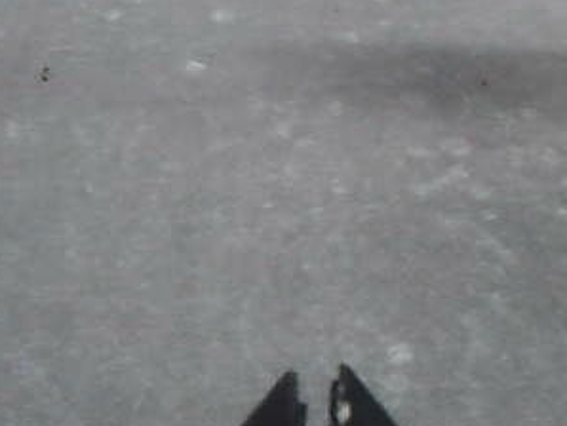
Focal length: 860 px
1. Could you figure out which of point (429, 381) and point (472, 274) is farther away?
My answer is point (472, 274).
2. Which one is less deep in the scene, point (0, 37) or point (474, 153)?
Point (474, 153) is the nearer one.
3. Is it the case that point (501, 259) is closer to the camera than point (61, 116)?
Yes.
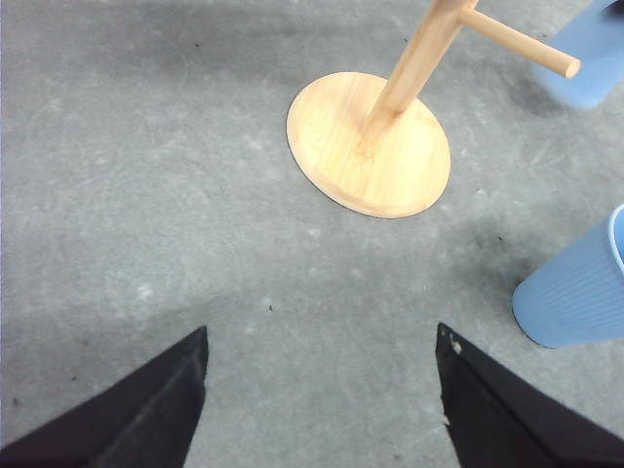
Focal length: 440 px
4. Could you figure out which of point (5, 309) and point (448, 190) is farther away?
My answer is point (448, 190).
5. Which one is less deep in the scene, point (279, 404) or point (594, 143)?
Point (279, 404) is the nearer one.
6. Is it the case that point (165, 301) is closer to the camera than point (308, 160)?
Yes.
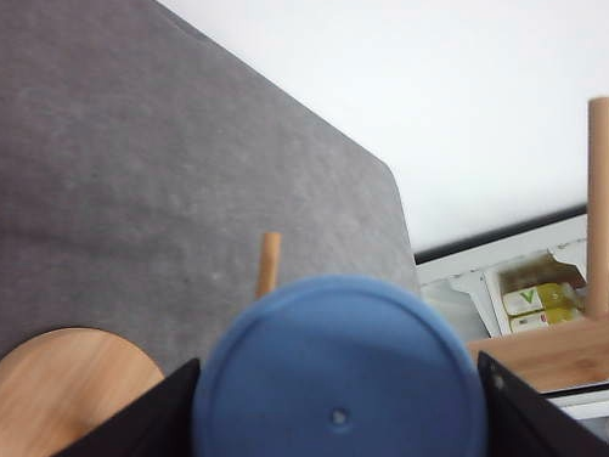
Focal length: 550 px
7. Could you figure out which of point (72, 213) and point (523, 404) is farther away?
My answer is point (72, 213).
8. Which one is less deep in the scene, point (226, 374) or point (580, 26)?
Point (226, 374) is the nearer one.
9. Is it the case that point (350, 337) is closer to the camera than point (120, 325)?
Yes.
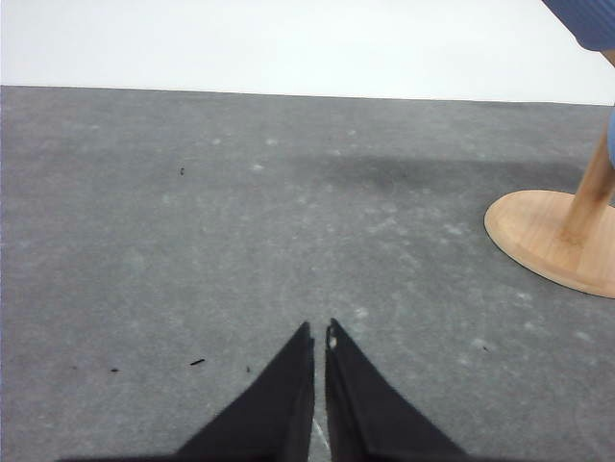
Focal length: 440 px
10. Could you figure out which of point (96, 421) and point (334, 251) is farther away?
My answer is point (334, 251).
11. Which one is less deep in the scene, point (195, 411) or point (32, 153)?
Point (195, 411) is the nearer one.
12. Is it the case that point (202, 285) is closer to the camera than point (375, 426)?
No.
